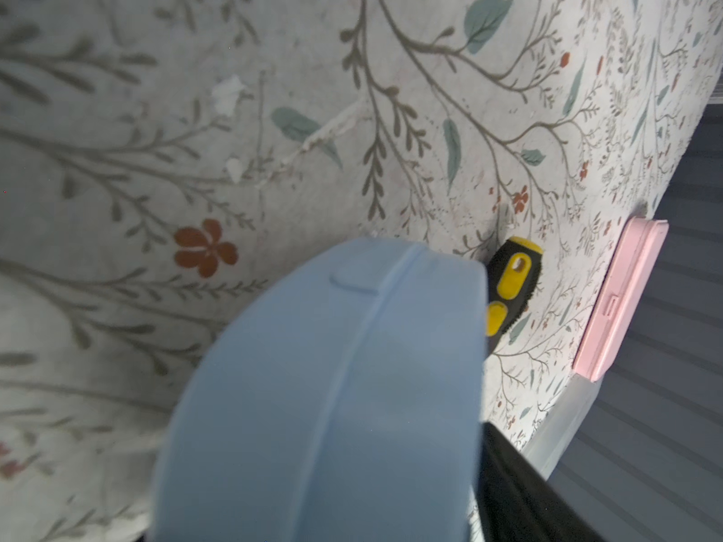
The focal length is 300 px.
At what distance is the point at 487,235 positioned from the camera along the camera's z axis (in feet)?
0.520

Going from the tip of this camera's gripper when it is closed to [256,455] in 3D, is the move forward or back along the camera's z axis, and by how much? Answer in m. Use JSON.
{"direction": "back", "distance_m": 0.042}

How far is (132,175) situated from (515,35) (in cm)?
14.5

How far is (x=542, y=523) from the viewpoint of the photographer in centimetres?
5.8

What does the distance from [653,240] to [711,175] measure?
250 mm

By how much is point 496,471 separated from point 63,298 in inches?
4.01

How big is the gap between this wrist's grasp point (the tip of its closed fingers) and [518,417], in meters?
0.288

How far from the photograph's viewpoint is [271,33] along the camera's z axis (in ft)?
0.231

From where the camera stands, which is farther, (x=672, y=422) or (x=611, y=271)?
(x=672, y=422)

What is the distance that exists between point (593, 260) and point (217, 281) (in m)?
0.351

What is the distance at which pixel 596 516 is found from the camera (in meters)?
0.440

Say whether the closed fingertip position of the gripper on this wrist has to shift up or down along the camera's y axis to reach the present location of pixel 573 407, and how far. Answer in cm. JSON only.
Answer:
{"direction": "down", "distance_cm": 12.2}

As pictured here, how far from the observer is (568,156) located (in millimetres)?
190

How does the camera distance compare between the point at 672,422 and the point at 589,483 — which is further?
the point at 589,483

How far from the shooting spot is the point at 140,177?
0.065m

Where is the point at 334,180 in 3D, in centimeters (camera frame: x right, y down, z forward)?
(-0.8, -2.6, 9.2)

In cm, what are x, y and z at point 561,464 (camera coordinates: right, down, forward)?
(32.3, 29.0, 48.2)

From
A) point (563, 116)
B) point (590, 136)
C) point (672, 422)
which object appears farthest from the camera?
point (672, 422)

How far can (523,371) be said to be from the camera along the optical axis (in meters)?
0.271

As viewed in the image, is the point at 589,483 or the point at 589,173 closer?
the point at 589,173

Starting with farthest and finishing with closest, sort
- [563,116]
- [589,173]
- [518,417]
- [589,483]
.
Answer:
[589,483] > [518,417] > [589,173] > [563,116]

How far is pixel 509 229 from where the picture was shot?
0.170m

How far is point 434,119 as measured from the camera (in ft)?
0.357

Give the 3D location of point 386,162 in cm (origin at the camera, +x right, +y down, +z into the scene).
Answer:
(0.9, -3.4, 10.2)

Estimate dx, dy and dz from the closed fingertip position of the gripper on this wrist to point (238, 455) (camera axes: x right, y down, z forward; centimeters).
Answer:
(-2.6, -1.9, -4.1)

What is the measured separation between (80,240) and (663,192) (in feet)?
2.097

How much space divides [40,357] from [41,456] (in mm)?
23
